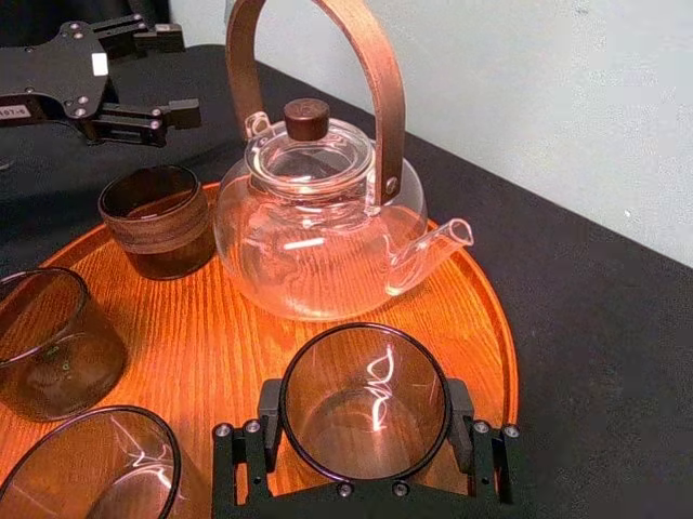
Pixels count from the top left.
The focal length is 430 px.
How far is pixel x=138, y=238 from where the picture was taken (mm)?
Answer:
284 millimeters
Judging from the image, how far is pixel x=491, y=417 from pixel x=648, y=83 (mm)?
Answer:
245 millimeters
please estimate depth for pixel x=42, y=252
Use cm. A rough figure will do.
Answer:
35 centimeters
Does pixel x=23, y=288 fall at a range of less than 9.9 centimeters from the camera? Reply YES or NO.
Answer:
NO
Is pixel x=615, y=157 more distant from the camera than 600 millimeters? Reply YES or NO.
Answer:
NO
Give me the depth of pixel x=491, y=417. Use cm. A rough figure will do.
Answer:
23 centimeters
